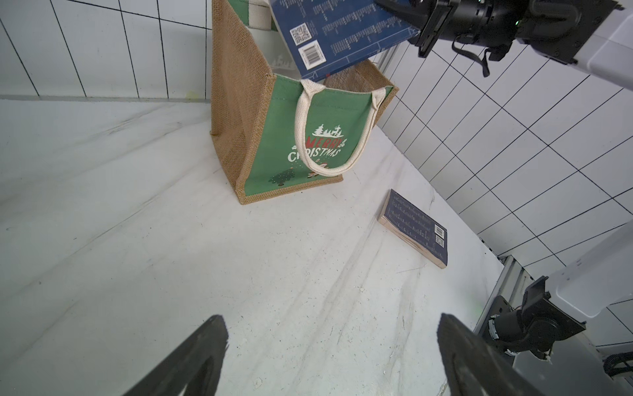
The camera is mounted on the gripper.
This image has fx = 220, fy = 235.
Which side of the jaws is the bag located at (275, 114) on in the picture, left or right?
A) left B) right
A)
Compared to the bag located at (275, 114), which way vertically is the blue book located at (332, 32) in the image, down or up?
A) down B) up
B)
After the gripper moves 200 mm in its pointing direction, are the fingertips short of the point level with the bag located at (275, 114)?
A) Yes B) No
A)
